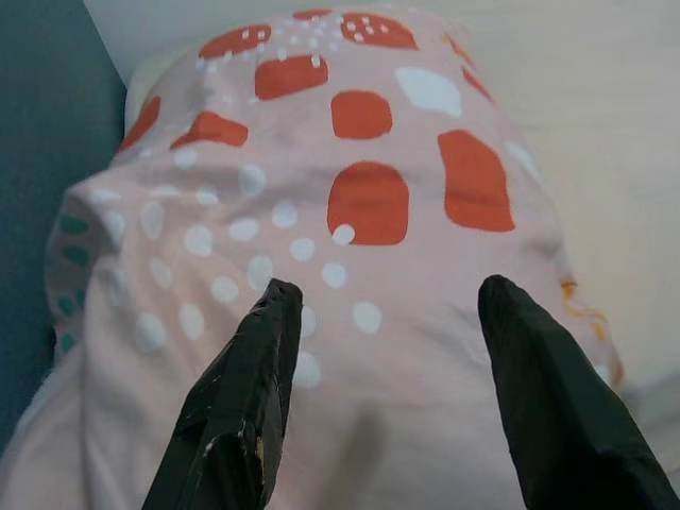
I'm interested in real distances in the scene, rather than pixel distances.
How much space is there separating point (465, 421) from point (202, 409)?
0.138 meters

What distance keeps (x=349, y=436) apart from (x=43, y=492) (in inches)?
4.48

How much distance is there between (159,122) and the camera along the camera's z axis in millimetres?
287

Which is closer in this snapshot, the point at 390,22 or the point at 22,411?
the point at 22,411

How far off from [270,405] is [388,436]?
0.111 m

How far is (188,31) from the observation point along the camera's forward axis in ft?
2.708

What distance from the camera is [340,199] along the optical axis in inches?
8.46

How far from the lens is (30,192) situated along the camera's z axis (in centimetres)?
31.7

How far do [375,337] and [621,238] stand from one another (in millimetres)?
321

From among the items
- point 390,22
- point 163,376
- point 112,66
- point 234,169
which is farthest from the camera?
point 112,66

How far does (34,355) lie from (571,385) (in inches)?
11.75

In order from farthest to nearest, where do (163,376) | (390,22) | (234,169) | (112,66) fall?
(112,66) → (390,22) → (234,169) → (163,376)

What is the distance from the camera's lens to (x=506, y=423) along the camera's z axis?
3.44 inches

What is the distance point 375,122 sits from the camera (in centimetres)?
25.4

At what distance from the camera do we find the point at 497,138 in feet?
0.915

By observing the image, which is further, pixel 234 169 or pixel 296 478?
pixel 234 169

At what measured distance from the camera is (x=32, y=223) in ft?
1.005

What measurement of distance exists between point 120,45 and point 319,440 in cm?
88.4

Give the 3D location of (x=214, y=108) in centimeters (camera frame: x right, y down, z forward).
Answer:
(-8.5, -9.5, 27.9)

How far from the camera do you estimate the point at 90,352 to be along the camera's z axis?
0.167 meters

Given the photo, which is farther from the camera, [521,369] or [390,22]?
[390,22]

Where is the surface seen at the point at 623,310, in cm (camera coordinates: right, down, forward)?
(22.6, 4.5, 35.2)

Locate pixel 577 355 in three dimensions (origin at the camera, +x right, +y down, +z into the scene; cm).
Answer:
(4.1, 1.7, 7.6)
